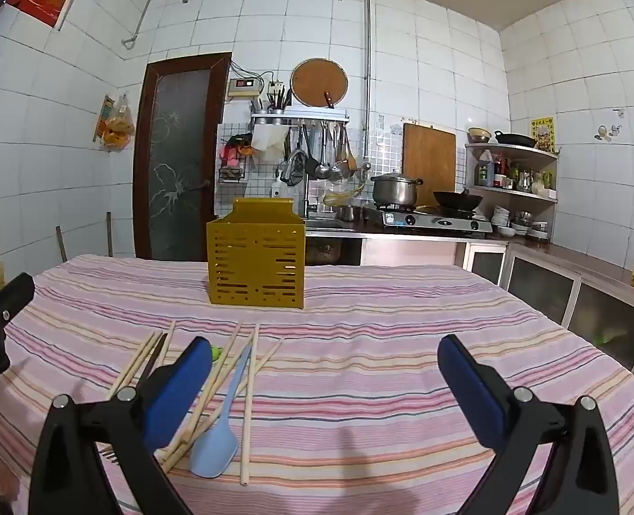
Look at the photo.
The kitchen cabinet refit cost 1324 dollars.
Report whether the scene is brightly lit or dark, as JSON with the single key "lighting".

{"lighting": "brightly lit"}

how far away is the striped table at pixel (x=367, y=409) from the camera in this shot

The camera is 21 cm from the striped table at pixel (x=367, y=409).

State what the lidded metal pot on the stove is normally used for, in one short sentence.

It is normally used for cooking food such as soups or stews.

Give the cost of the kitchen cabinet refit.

1324 dollars

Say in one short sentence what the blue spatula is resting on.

The blue spatula is resting on the striped tablecloth.

